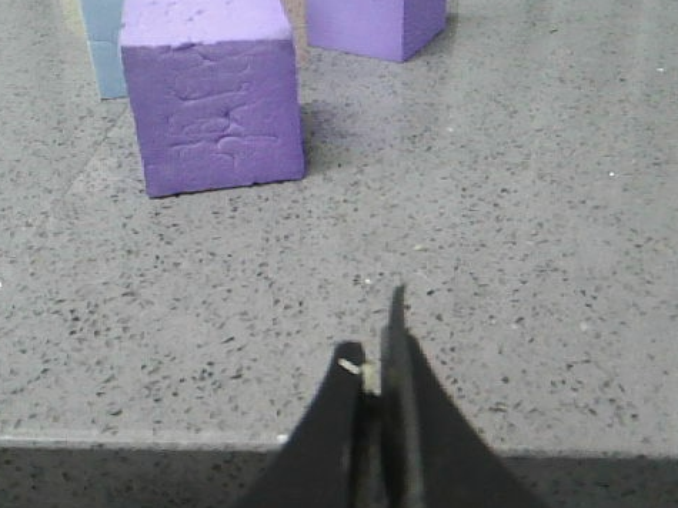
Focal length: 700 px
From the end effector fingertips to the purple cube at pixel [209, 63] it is 6.2 inches.
